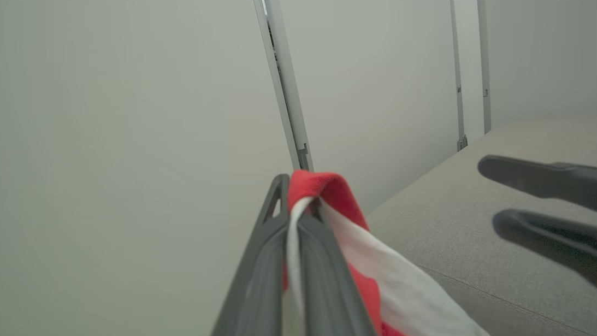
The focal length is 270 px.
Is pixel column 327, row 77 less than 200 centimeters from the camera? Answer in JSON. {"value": true}
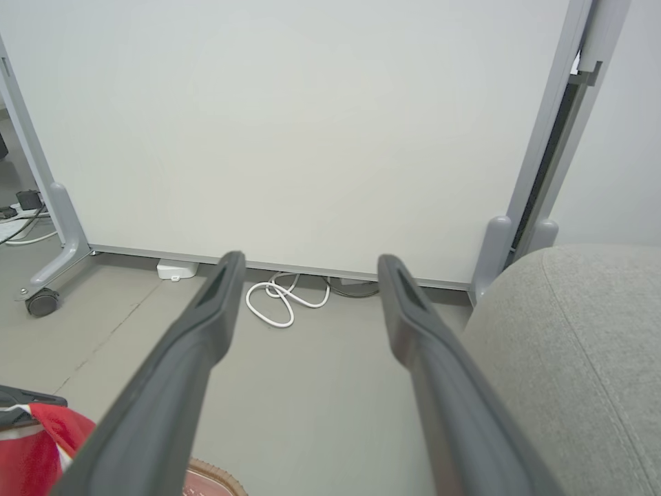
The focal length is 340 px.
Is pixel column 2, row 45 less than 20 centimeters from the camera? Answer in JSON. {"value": false}
